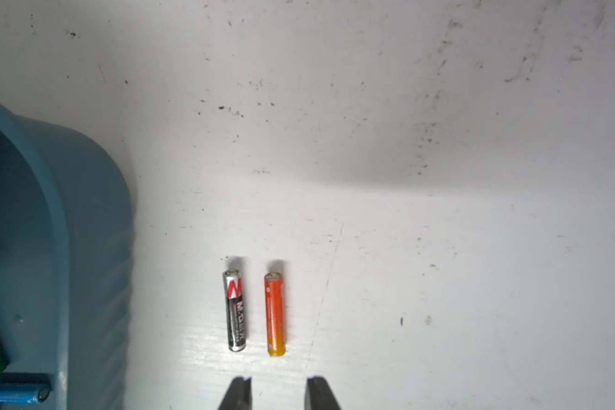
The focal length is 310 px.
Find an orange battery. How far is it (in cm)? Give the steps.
Position in the image: (275, 278)
Endpoints: (273, 272), (276, 355)
Size in the image = √((276 − 273)² + (355 − 272)²) = 83 px
True size ≈ 4.4 cm
Distance from the camera = focal length × true size / size in the image = 310 × 4.4 / 83 = 16.4 cm
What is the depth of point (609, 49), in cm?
14.1
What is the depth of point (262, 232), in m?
0.17
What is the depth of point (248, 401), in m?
0.09
